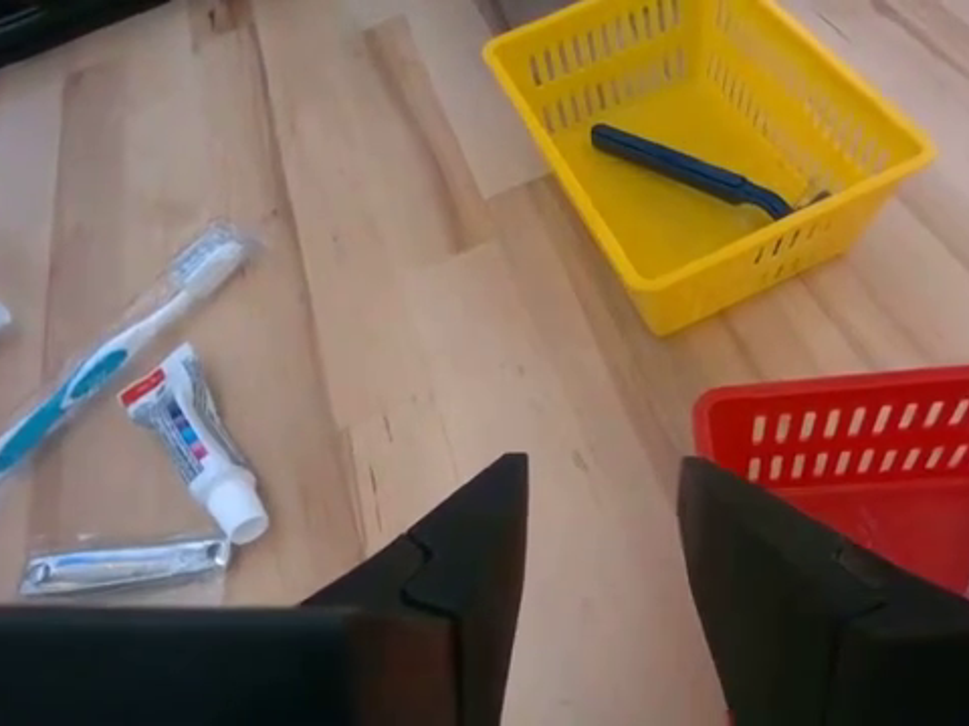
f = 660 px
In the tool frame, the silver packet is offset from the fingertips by 157mm to the left, 100mm down and 107mm forward.
